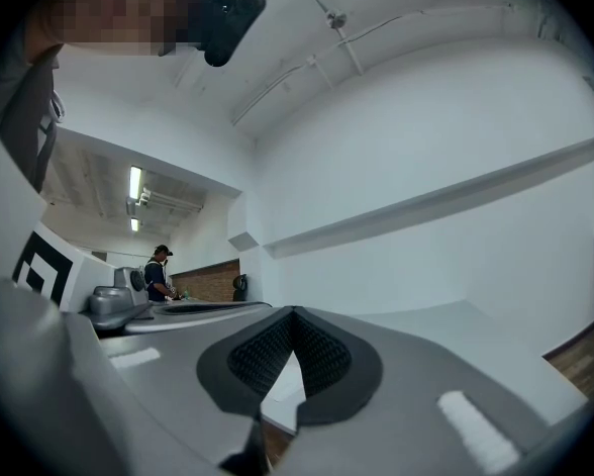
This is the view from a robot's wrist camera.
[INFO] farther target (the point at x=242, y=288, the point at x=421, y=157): point at x=242, y=288
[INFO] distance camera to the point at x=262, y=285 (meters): 1.5
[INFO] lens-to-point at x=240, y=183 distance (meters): 1.7
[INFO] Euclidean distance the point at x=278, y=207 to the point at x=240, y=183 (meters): 0.6
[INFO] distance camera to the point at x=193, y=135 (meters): 1.3
